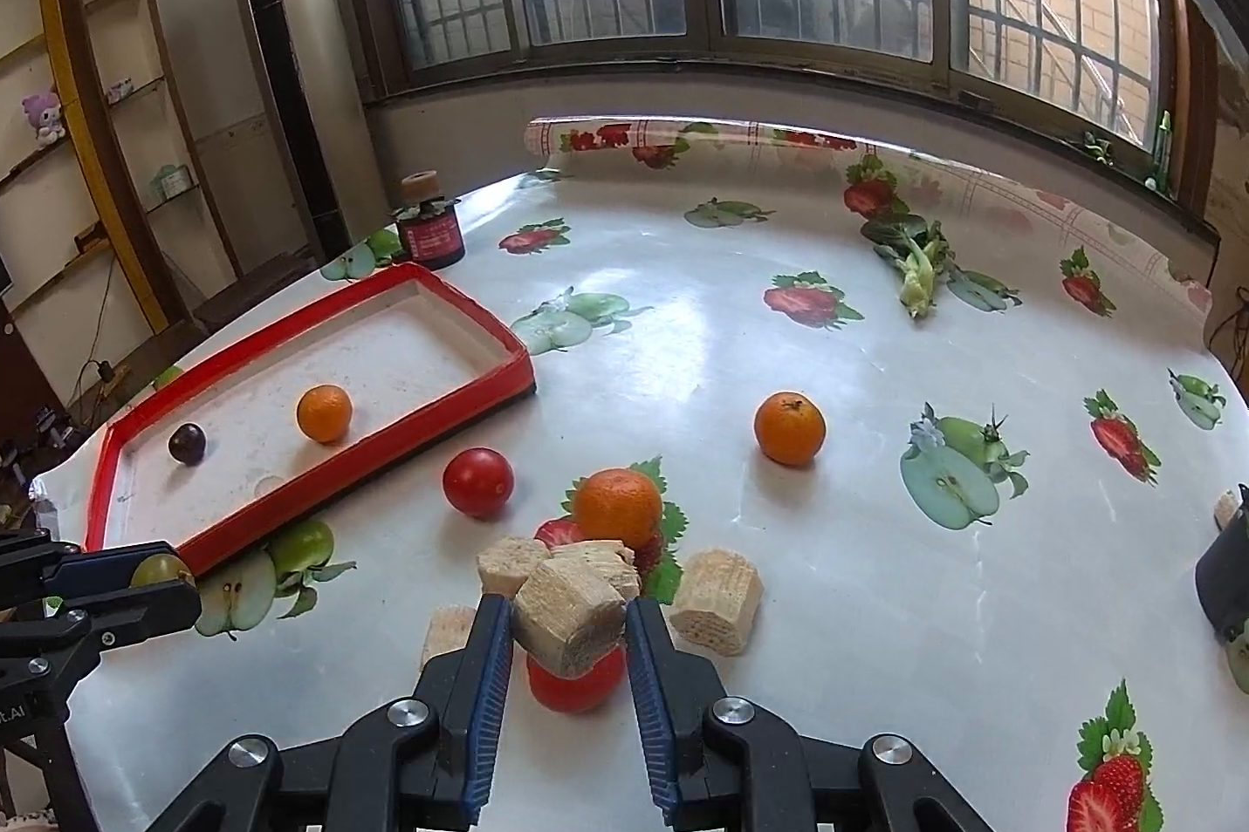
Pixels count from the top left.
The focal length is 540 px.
Reading the picture upward from its lower edge, which comes last, the tall floor air conditioner located at column 291, row 86 or the red tomato located at column 480, row 480?
Answer:
The tall floor air conditioner.
Which is horizontally closer to the image's right edge, the red tomato located at column 480, row 480 or the tall floor air conditioner located at column 291, row 86?
Answer:
The red tomato.
If a printer prints this photo starting from its top edge, which of the red tomato located at column 480, row 480 or the tall floor air conditioner located at column 291, row 86 gets printed first?
Answer:
The tall floor air conditioner.
If a sideways scanning beam hits the red tomato located at column 480, row 480 after the tall floor air conditioner located at column 291, row 86, is it travelling toward the left or right?
Answer:
Right.
Should a centred tool travel towards or away from the left side of the frame to grab the red-rimmed tray located at column 422, row 361?
Answer:
Towards.
